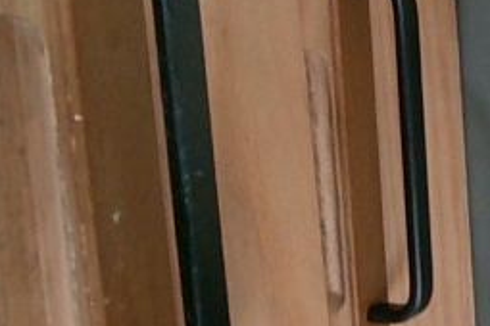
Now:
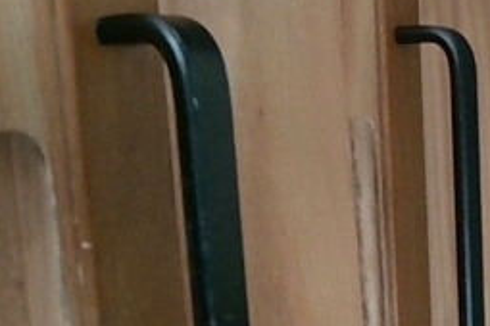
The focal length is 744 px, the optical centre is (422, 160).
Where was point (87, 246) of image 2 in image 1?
[79, 119]
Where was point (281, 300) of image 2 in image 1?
[245, 198]
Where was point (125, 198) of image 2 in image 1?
[110, 84]
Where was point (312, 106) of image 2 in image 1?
[270, 34]
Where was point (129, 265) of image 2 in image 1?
[114, 140]
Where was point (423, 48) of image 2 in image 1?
out of view
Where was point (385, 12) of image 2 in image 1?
out of view
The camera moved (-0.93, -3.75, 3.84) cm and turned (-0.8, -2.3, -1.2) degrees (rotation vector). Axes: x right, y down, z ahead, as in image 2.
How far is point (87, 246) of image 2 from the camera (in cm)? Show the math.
Same point in image 1: (79, 119)
Lens distortion: small
With the camera's turn undone = (79, 119) rotated by (0.8, 2.3, 1.2) degrees = (115, 103)
Parallax in y = 103 - 246 = -143 px
Pixels from centre = 103 - 160 = -57 px
Depth = (focal length * move down - pixels from centre * move ahead) / parallax = (744 * (-3.75) - (-57) * 3.84) / (-143) = (-2790 - (-218.88)) / (-143) = -2571.12 / (-143) = 18.0 cm
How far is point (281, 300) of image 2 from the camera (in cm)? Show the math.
Same point in image 1: (245, 198)
Lens distortion: small
With the camera's turn undone = (245, 198) rotated by (0.8, 2.3, 1.2) degrees = (276, 184)
Parallax in y = 184 - 300 = -116 px
Pixels from centre = 184 - 160 = 24 px
Depth = (focal length * move down - pixels from centre * move ahead) / parallax = (744 * (-3.75) - 24 * 3.84) / (-116) = (-2790 - 92.16) / (-116) = -2882.16 / (-116) = 24.8 cm
